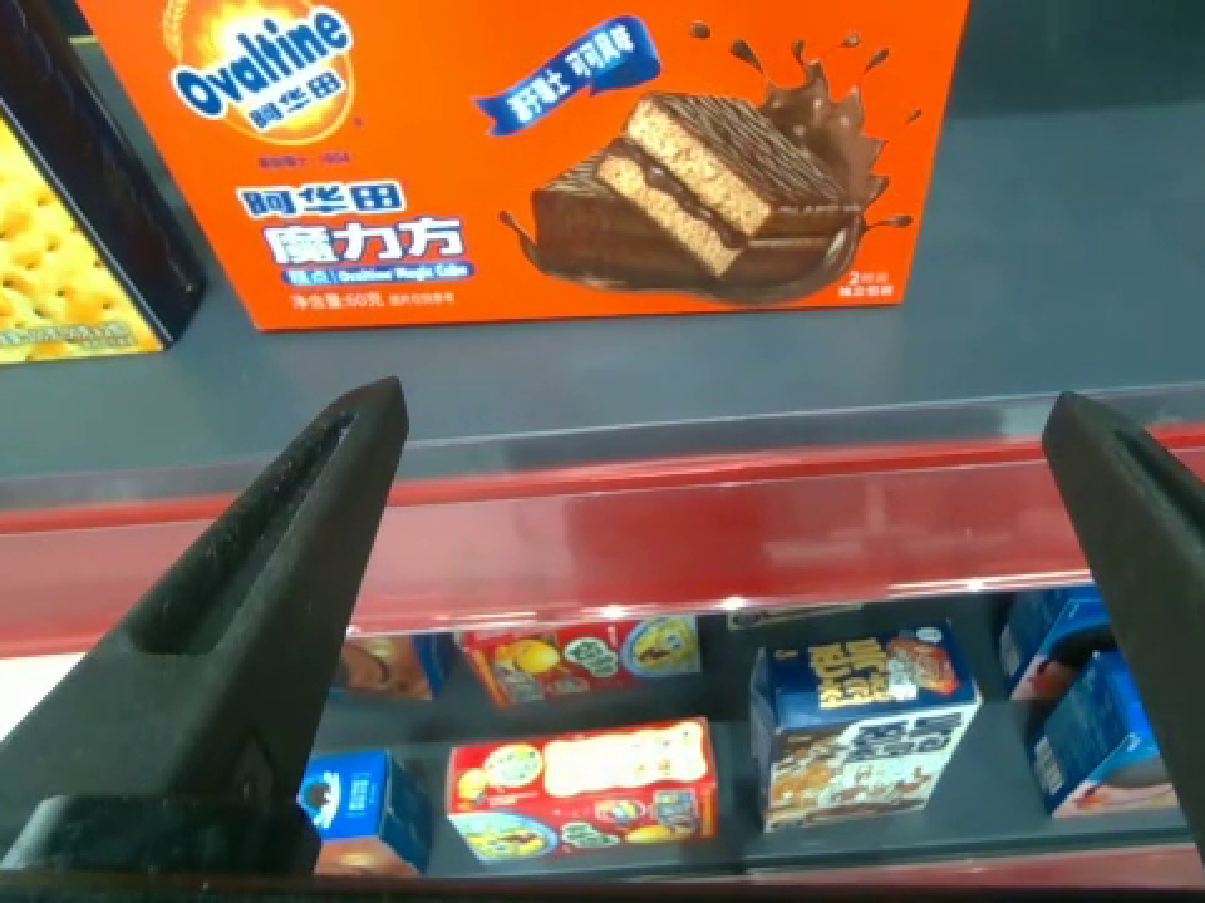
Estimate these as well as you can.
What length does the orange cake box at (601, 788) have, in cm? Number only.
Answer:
14.0
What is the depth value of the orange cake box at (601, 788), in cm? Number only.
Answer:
42.2
